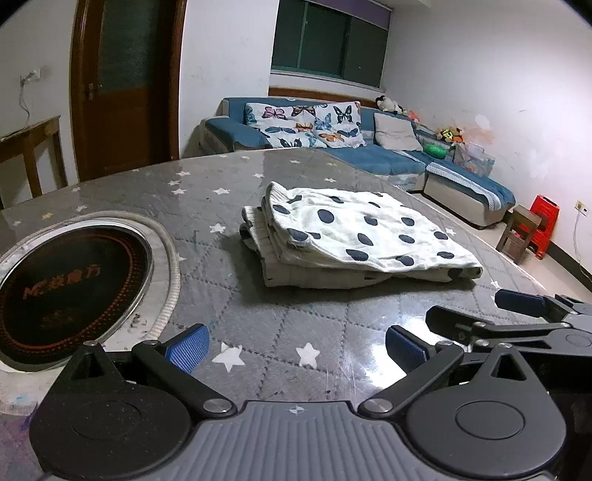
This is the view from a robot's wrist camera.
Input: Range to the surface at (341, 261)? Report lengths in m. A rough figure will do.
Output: 0.25
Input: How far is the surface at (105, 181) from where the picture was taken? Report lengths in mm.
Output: 447
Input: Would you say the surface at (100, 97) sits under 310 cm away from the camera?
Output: Yes.
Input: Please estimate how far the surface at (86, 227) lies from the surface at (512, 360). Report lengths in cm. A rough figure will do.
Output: 46
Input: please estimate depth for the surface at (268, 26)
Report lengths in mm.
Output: 1660
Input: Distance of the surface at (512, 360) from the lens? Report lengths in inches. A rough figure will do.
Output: 3
